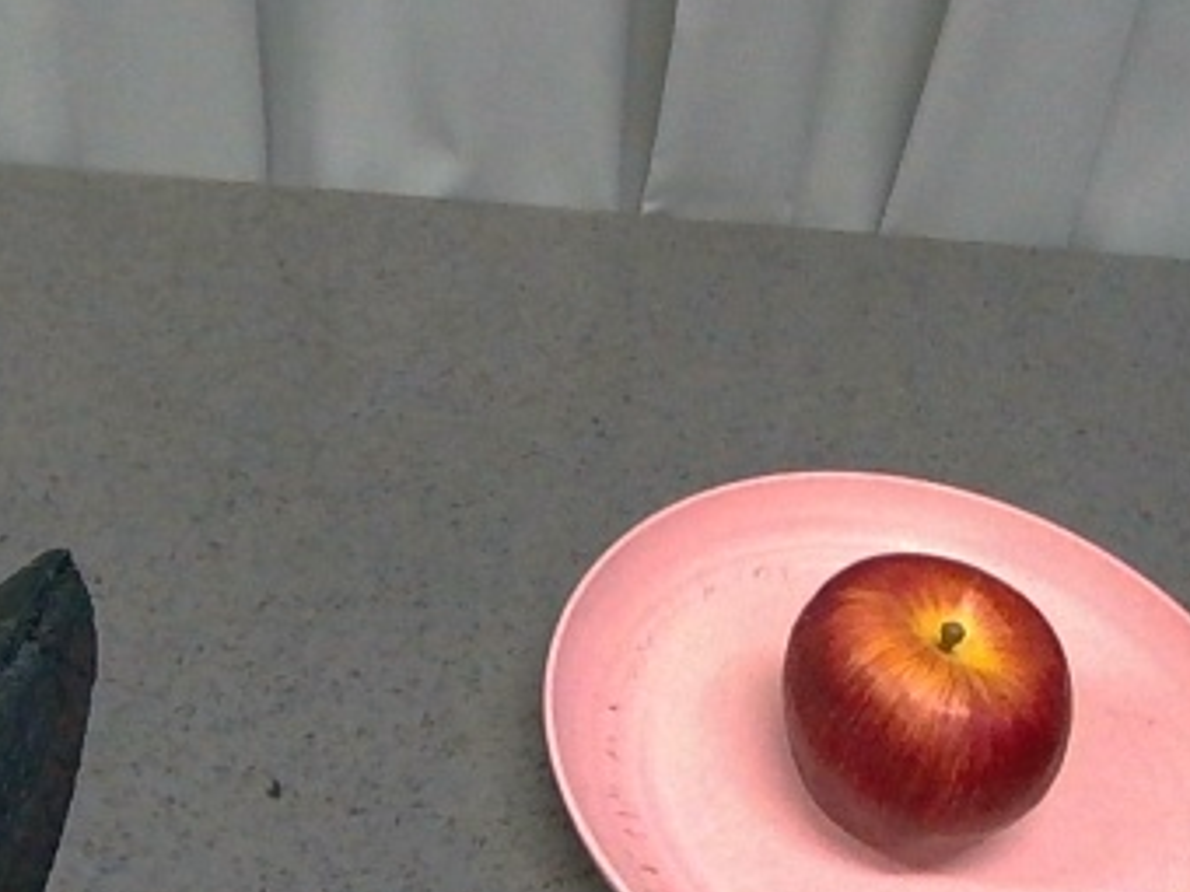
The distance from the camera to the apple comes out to 37.2 centimeters.
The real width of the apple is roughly 7.6 centimeters.
